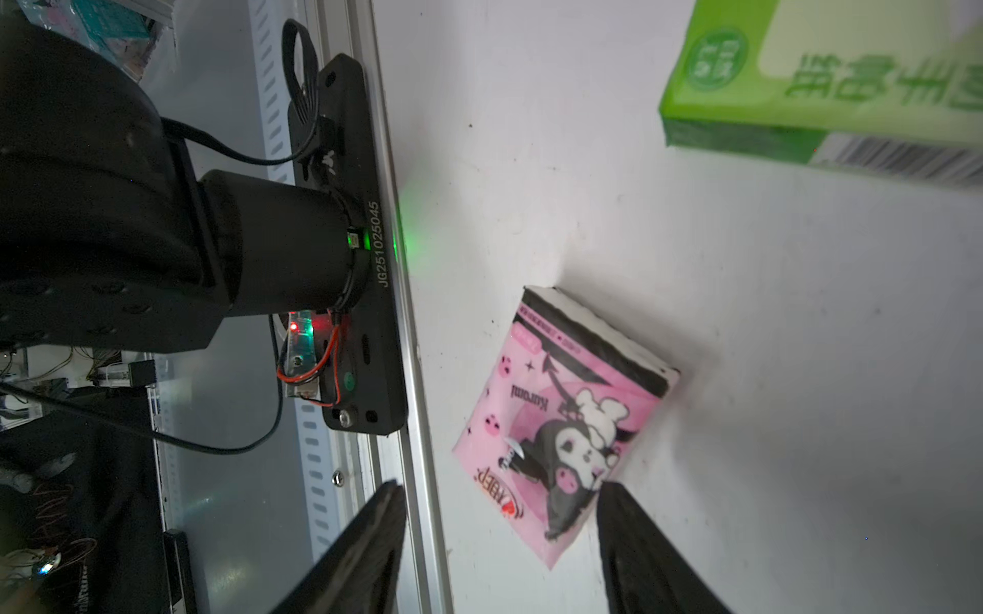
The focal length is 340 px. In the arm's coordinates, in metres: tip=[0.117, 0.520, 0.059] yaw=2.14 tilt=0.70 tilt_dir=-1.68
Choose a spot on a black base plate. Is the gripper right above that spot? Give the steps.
Black base plate: pixel (371, 239)
Spot straight below the gripper: (530, 467)
Error right in the picture ≈ -0.104 m
Error up in the picture ≈ 0.079 m
Picture right, in the arm's axes = (cos(yaw), sin(yaw)) = (cos(2.14), sin(2.14)) = (-0.539, 0.842)
Picture up, in the arm's axes = (-sin(yaw), cos(yaw)) = (-0.842, -0.539)
Move = error right × picture right + error up × picture up = -0.104 × (-0.539, 0.842) + 0.079 × (-0.842, -0.539) = (-0.010, -0.130) m
New position = tip + move = (0.117, 0.520) + (-0.010, -0.130) = (0.107, 0.390) m
Distance to move = √((-0.010)² + (-0.130)²) = 0.130 m
Lined up (within 0.02 m)? 0.130 ≥ 0.02, so no
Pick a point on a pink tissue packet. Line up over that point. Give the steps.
Pink tissue packet: pixel (563, 419)
Spot straight below the gripper: (530, 467)
Error right in the picture ≈ 0.011 m
Error up in the picture ≈ 0.018 m
Picture right, in the arm's axes = (cos(yaw), sin(yaw)) = (cos(2.14), sin(2.14)) = (-0.539, 0.842)
Picture up, in the arm's axes = (-sin(yaw), cos(yaw)) = (-0.842, -0.539)
Move = error right × picture right + error up × picture up = 0.011 × (-0.539, 0.842) + 0.018 × (-0.842, -0.539) = (-0.021, 0.000) m
New position = tip + move = (0.117, 0.520) + (-0.021, 0.000) = (0.096, 0.520) m
Distance to move = √((-0.021)² + 0.000²) = 0.021 m
Lined up already (within 0.02 m)? 0.021 ≥ 0.02, so no
